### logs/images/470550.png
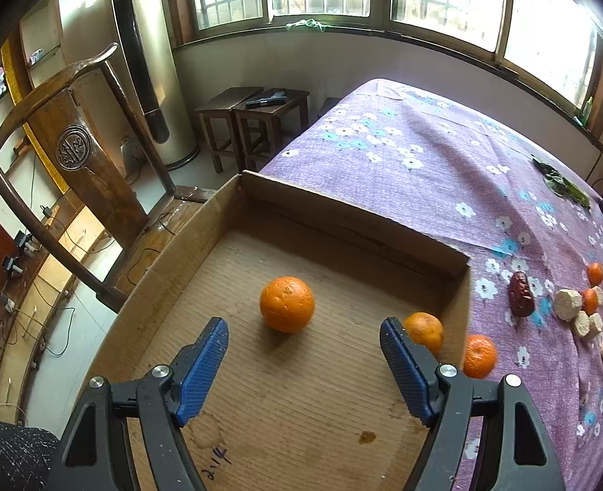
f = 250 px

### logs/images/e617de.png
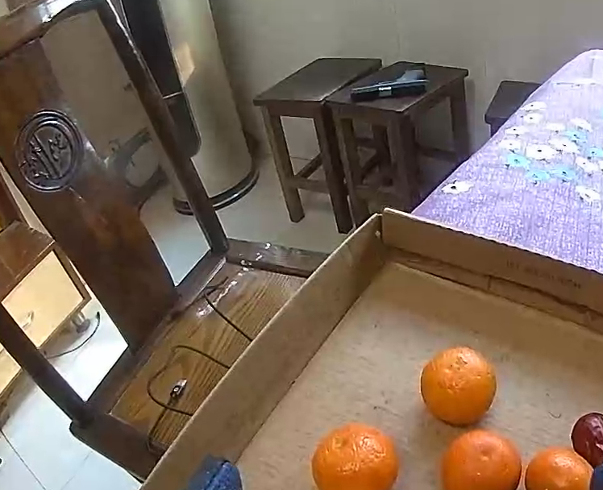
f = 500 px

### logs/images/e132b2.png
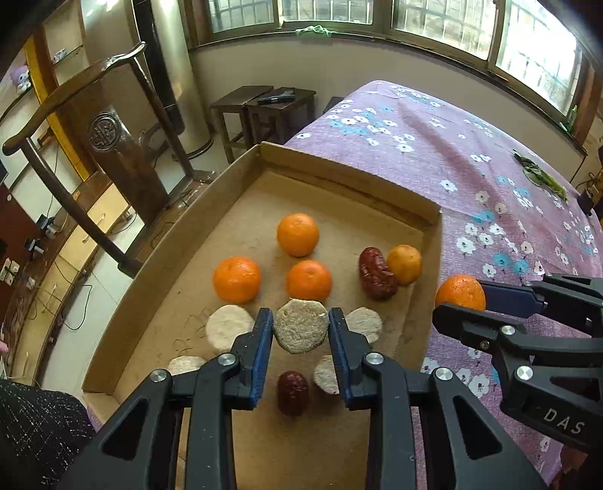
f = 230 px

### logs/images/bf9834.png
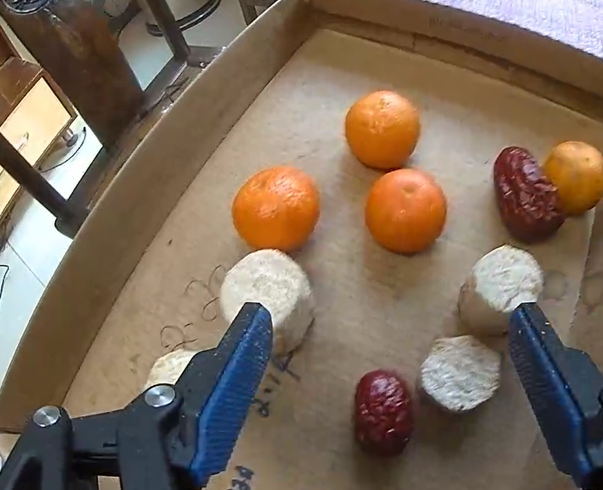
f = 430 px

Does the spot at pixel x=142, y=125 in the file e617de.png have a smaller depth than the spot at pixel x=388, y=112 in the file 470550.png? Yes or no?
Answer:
No
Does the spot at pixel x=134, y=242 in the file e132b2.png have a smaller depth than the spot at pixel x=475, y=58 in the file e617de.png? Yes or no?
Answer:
Yes
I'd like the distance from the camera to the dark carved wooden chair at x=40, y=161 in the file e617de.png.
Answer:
57.5 centimeters
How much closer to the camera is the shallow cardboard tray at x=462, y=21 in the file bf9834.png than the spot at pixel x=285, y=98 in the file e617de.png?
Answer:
124.1 centimeters
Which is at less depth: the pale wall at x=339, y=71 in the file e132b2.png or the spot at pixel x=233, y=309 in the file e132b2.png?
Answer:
The spot at pixel x=233, y=309 in the file e132b2.png
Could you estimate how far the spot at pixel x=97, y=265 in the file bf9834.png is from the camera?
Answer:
18.0 centimeters
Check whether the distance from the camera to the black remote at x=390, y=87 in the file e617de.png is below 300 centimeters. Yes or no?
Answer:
Yes
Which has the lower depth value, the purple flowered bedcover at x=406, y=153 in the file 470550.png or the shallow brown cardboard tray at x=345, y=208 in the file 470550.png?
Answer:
The shallow brown cardboard tray
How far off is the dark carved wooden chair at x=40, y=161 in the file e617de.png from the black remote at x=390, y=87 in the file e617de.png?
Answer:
95.3 centimeters
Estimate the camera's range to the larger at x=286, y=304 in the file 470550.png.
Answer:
14.4 centimeters
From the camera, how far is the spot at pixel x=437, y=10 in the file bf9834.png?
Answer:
19.8 centimeters
